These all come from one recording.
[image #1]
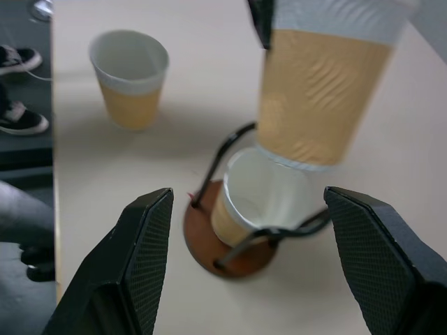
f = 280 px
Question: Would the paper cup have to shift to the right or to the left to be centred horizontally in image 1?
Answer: right

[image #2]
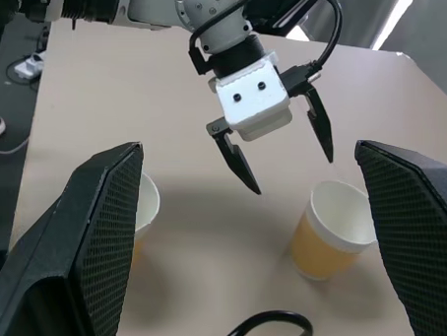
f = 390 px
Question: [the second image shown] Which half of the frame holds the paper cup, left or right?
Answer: right

